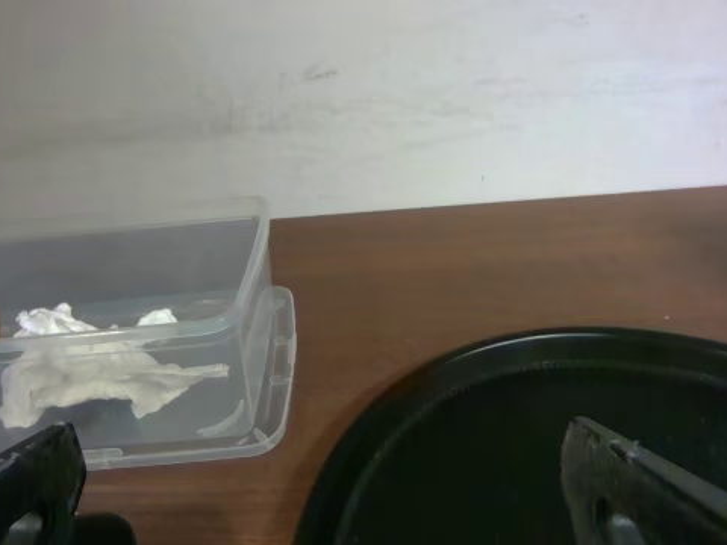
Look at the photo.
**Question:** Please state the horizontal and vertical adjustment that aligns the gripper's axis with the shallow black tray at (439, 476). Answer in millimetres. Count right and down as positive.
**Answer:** [64, 152]

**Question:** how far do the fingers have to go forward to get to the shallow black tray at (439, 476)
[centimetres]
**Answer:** 12.7

